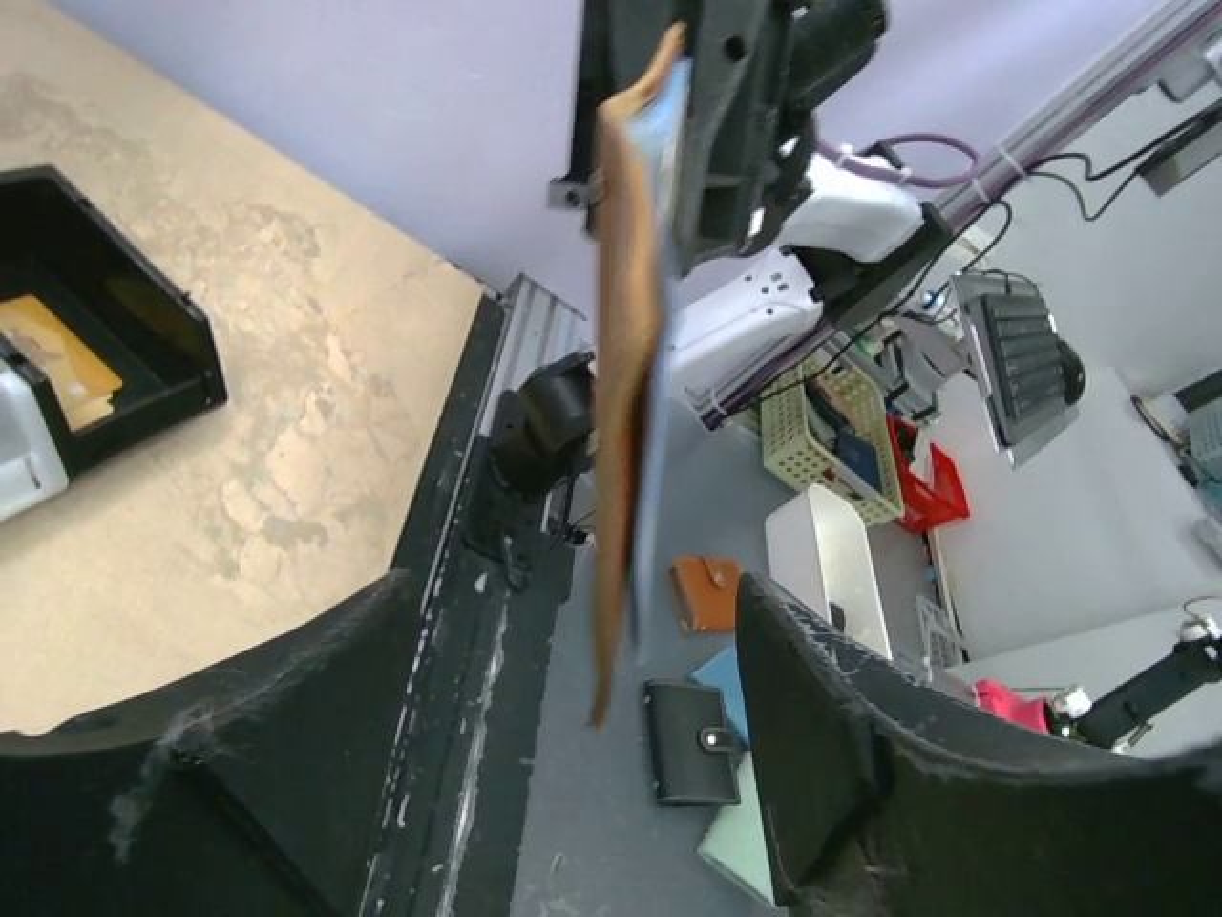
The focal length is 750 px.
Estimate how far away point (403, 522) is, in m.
0.615
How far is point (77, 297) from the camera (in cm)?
53.0
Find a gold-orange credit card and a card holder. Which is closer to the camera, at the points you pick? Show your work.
Gold-orange credit card: at (83, 381), depth: about 49.7 cm
Card holder: at (694, 744), depth: about 64.4 cm
Compare the depths: 49.7 < 64.4
Closer to the camera: gold-orange credit card
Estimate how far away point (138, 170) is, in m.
0.628
